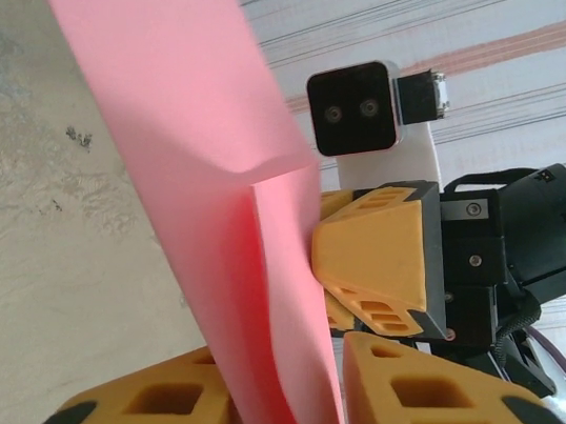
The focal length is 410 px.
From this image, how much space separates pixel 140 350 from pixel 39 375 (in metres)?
0.12

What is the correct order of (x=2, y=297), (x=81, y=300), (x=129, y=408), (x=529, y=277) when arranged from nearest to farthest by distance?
(x=129, y=408) → (x=529, y=277) → (x=2, y=297) → (x=81, y=300)

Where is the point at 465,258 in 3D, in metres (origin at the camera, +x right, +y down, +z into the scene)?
(0.075, 0.019, 0.168)

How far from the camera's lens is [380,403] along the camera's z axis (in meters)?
0.06

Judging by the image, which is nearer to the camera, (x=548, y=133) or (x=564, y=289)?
(x=564, y=289)

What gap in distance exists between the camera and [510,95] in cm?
61.1

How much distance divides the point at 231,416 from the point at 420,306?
0.219 feet

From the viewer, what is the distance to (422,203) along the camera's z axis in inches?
4.90

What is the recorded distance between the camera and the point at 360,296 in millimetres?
117

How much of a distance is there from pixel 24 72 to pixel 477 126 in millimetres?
595

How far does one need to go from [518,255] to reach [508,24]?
0.53m

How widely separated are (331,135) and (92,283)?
0.892ft

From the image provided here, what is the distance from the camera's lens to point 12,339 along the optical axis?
0.28 meters

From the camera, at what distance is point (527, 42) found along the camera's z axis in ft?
1.95

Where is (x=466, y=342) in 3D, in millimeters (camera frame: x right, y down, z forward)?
(73, 52, 163)

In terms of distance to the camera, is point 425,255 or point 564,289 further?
point 564,289

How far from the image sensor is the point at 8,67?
1.048 feet

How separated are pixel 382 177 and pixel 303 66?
53.5cm

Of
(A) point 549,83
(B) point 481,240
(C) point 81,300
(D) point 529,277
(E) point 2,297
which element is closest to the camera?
(B) point 481,240

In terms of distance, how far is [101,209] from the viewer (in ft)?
1.28

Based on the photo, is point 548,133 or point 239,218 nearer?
point 239,218

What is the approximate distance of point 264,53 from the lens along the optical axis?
69.2 centimetres

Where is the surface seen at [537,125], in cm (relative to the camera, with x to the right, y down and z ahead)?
(38.7, -13.1, 60.9)
